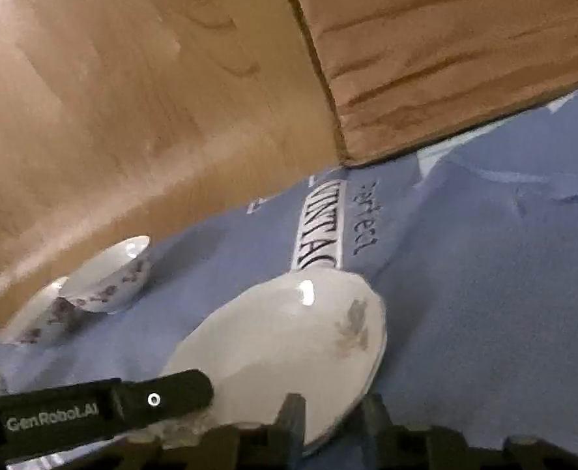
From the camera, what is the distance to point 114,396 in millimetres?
147

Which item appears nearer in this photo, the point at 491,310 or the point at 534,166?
the point at 491,310

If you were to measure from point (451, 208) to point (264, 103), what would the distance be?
25.8cm

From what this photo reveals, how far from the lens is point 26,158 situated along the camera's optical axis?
49.5cm

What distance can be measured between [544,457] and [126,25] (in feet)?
1.53

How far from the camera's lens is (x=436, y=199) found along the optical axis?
256mm

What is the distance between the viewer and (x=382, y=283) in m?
0.22

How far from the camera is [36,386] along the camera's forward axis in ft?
1.14

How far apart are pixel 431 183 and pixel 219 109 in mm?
253

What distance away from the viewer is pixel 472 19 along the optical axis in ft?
1.22

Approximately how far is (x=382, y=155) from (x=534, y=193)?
0.15 m

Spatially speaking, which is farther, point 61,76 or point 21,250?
point 21,250

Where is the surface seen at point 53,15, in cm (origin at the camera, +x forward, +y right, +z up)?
(40.9, -23.9, 22.5)

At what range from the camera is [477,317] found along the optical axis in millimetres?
175

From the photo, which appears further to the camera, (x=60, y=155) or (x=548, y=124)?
(x=60, y=155)

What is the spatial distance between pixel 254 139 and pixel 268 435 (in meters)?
0.40

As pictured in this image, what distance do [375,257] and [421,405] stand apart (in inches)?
4.02

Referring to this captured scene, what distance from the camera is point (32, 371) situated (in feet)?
1.23

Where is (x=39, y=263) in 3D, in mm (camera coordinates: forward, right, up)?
(556, -319, -27)

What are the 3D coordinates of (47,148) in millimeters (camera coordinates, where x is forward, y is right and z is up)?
(487, -271, 103)

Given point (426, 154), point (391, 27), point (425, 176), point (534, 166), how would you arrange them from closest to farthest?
1. point (534, 166)
2. point (425, 176)
3. point (426, 154)
4. point (391, 27)

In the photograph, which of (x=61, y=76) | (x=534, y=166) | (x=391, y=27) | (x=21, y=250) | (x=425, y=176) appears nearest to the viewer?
(x=534, y=166)

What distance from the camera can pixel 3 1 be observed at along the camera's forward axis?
15.65 inches
